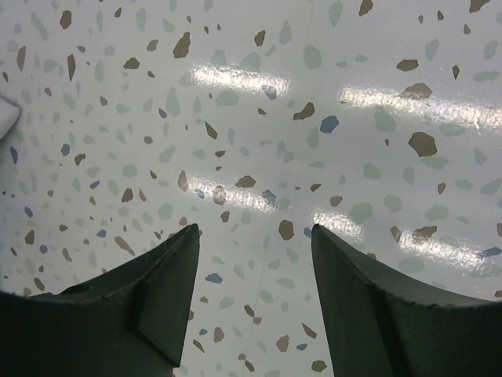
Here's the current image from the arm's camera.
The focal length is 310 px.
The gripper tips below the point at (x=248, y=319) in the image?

No.

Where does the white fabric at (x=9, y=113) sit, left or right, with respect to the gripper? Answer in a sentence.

Pretty sure it's left.

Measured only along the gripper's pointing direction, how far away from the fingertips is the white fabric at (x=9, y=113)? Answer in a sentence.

That'd be 0.217 metres.

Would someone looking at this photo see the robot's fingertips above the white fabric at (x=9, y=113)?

No.

